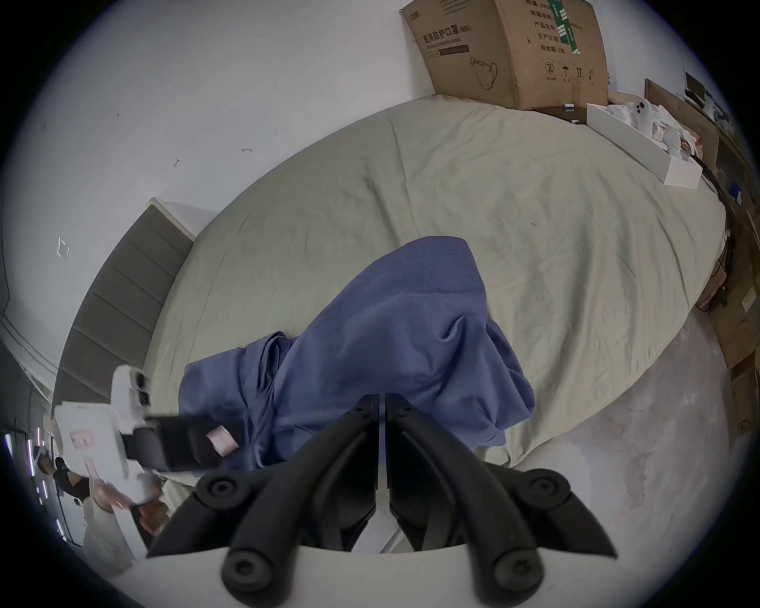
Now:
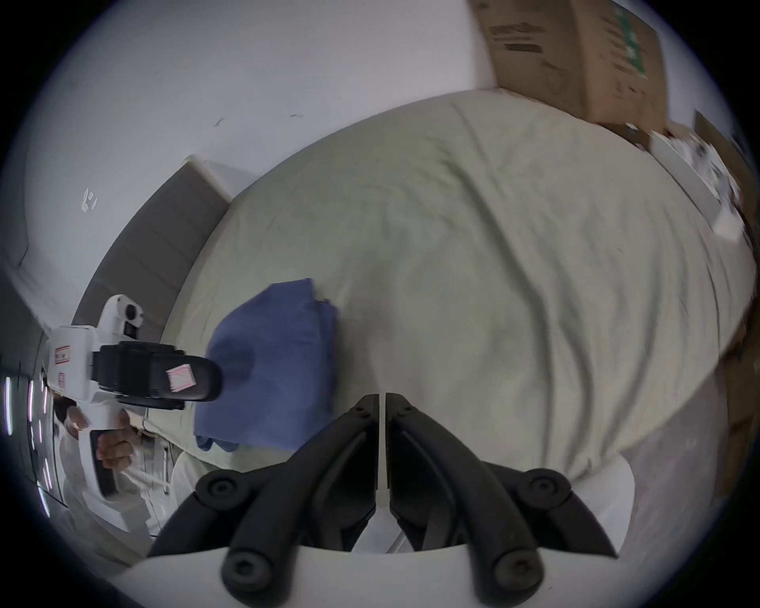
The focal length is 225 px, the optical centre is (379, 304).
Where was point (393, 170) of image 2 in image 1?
[320, 195]
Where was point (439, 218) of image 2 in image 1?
[350, 235]
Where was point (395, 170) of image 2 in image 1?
[322, 195]
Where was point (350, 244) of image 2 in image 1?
[278, 272]
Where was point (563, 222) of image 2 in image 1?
[470, 212]
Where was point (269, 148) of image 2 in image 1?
[224, 185]
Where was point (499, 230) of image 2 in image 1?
[402, 236]
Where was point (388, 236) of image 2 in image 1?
[307, 260]
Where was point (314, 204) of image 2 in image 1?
[256, 238]
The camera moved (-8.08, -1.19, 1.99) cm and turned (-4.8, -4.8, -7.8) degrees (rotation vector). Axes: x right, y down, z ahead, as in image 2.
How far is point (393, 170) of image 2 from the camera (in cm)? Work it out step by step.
In image 1: (320, 195)
Lens distortion: too large to triangulate
Estimated depth ≈ 39.2 cm
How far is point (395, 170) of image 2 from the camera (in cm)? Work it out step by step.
In image 1: (322, 195)
Lens distortion: too large to triangulate
Estimated depth ≈ 39.0 cm
